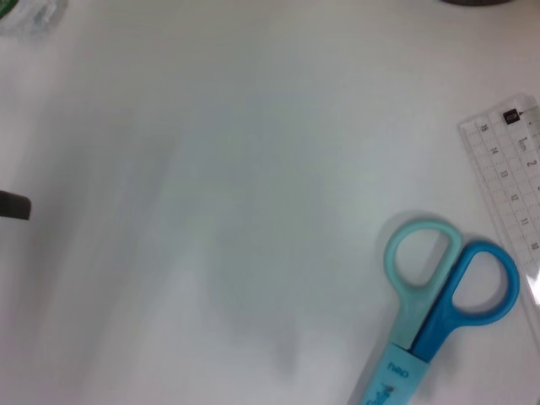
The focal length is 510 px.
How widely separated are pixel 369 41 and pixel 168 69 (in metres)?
0.095

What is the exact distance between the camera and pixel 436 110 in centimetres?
21.1

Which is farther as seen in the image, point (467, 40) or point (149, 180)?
point (149, 180)

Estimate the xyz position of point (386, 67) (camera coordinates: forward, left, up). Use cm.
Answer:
(21.7, -4.7, 5.7)

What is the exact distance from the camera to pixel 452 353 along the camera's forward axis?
0.696 ft

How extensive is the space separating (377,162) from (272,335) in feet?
0.300

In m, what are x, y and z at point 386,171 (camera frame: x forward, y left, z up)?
(0.218, -0.047, 0.014)

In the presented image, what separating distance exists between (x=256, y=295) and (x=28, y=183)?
0.449 ft

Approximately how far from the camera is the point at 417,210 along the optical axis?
0.703 feet

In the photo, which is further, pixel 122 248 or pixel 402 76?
pixel 122 248

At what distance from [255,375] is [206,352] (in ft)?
0.085

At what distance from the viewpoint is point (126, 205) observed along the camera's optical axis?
0.255 meters

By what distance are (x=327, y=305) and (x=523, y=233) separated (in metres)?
0.085

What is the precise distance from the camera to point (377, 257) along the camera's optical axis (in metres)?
0.220

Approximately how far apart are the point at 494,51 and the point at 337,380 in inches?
6.01

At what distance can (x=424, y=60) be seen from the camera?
0.212 m

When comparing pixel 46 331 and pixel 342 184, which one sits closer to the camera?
pixel 342 184

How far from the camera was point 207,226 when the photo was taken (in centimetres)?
24.2

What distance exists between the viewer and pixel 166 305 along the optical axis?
249 mm

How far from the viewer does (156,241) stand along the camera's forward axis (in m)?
0.251

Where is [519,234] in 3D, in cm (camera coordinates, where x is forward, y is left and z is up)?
(20.4, -9.6, -1.2)
